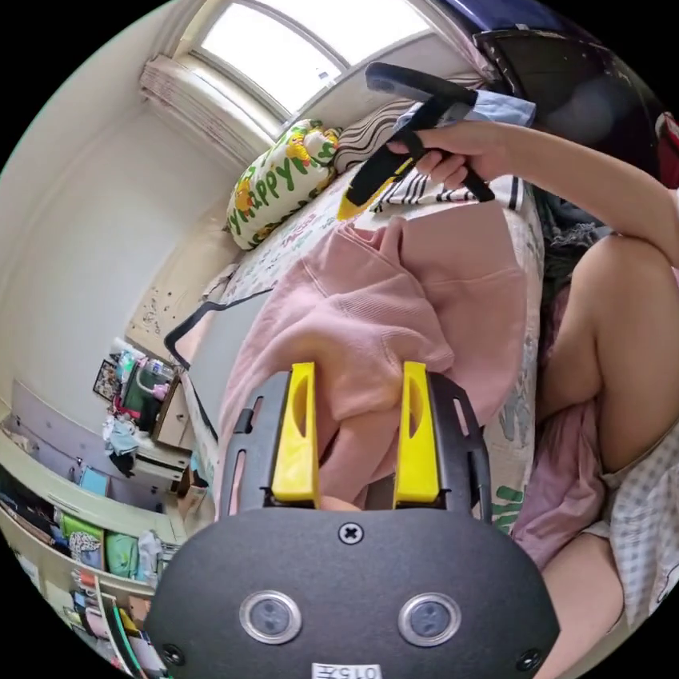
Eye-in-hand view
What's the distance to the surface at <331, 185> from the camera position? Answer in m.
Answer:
1.25
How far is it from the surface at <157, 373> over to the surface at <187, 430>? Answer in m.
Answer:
0.56
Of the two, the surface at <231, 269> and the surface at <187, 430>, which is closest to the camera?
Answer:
surface at <187, 430>
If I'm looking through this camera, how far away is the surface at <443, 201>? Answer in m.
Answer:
0.40
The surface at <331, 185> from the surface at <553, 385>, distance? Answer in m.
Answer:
1.50
